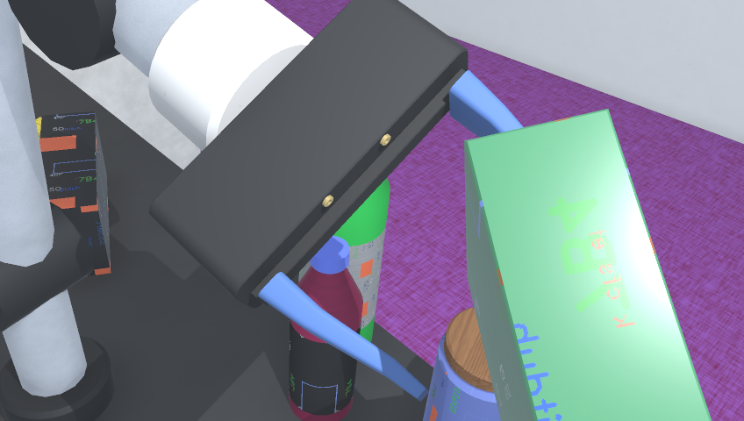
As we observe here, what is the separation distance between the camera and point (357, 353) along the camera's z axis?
0.846ft

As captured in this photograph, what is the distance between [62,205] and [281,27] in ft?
1.58

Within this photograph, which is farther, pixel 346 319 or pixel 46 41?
pixel 346 319

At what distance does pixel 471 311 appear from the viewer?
0.56 metres

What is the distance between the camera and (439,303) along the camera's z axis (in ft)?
6.11

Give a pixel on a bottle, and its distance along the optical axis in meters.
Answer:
[314,358], 0.568 meters

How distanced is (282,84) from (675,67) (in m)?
2.73

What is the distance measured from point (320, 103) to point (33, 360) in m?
0.40

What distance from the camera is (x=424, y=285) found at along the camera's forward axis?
6.272 ft

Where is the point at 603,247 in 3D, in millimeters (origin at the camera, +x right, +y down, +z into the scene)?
(60, 10, 181)

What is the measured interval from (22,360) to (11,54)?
268mm

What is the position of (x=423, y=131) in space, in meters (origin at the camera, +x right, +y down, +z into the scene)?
(0.021, -0.033, 0.292)

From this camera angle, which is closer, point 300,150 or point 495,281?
point 495,281

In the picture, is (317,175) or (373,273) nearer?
(317,175)

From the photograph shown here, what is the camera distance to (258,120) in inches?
11.28

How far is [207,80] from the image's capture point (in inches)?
10.97

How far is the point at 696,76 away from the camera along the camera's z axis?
2.66 meters

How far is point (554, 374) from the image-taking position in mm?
173
